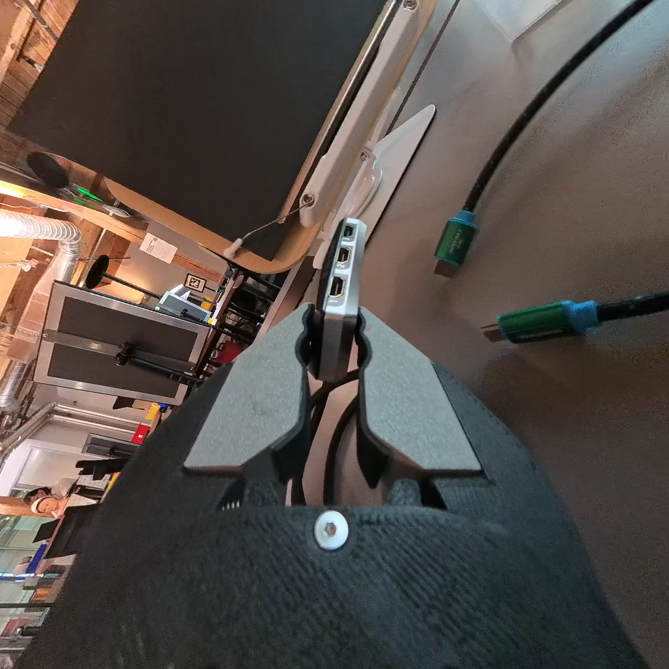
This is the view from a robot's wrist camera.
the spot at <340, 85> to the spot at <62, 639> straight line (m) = 0.34
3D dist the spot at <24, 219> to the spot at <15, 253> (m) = 1.35
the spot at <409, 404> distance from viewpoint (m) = 0.08
